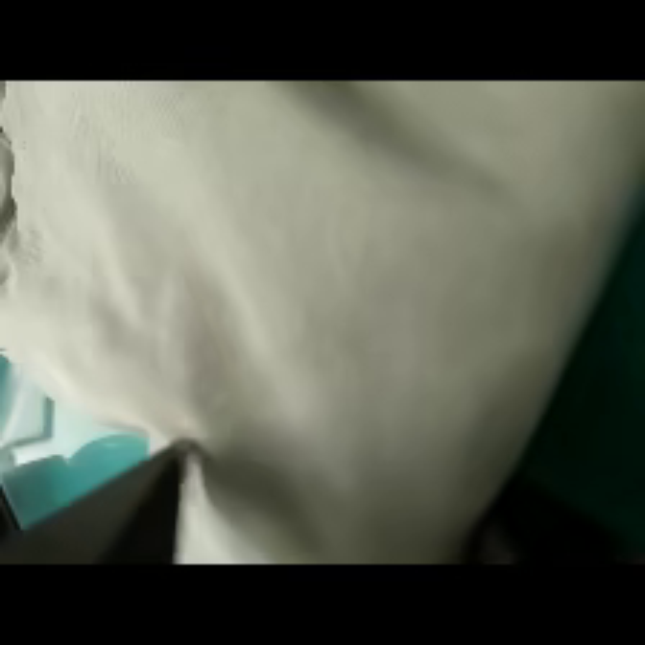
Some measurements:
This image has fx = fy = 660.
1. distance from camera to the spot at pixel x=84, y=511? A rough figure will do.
123 millimetres
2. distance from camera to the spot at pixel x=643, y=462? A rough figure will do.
90 millimetres
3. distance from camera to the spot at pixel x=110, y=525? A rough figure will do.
119 millimetres
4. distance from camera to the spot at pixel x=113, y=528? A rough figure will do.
119 millimetres
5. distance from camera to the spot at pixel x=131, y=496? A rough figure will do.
130 millimetres
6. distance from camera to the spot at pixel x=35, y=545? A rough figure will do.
109 millimetres
